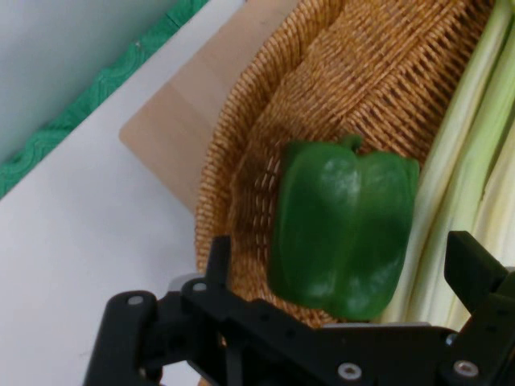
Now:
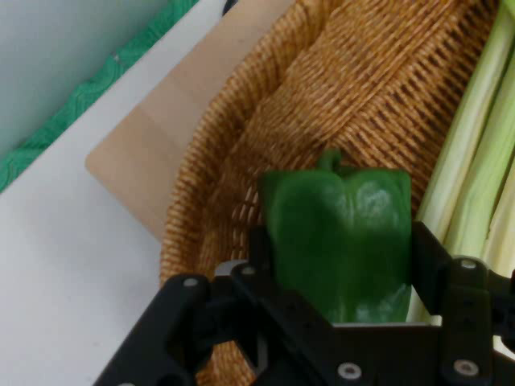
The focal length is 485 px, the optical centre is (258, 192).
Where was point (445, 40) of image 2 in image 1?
[453, 24]
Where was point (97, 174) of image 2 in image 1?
[130, 146]
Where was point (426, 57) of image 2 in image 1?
[436, 39]
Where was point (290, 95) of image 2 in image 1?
[311, 71]
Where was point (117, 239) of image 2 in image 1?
[147, 206]
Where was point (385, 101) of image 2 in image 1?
[398, 80]
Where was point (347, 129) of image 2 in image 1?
[361, 105]
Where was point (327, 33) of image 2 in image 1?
[345, 14]
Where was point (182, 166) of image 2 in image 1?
[215, 130]
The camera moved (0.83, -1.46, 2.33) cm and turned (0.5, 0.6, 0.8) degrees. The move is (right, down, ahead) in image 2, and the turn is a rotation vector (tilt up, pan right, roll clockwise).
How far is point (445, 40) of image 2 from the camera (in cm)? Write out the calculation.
Match in image 1: (453, 24)
Lens distortion: small
With the camera's turn undone = (453, 24) rotated by (-0.5, -0.6, -0.8) degrees = (444, 27)
Disparity in y = 27 - 40 = -13 px
Pixels from centre = 27 - 192 = -165 px
Depth = (focal length * move down - pixels from centre * move ahead) / disparity = (485 * (-1.46) - (-165) * 2.33) / (-13) = (-708.1 - (-384.45)) / (-13) = -323.65 / (-13) = 24.9 cm
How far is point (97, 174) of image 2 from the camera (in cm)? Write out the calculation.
Match in image 1: (130, 146)
Lens distortion: small
With the camera's turn undone = (130, 146) rotated by (-0.5, -0.6, -0.8) degrees = (124, 152)
Disparity in x = 124 - 97 = 27 px
Pixels from centre = 124 - 258 = -134 px
Depth = (focal length * move right - pixels from centre * move ahead) / disparity = (485 * 0.83 - (-134) * 2.33) / 27 = (402.55 - (-312.22)) / 27 = 714.77 / 27 = 26.5 cm
